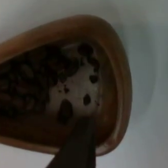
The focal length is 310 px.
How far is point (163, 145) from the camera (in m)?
0.194
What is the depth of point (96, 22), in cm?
16.3
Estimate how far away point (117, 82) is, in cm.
16.4
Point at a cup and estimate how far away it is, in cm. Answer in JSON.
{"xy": [108, 46], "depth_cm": 16.2}
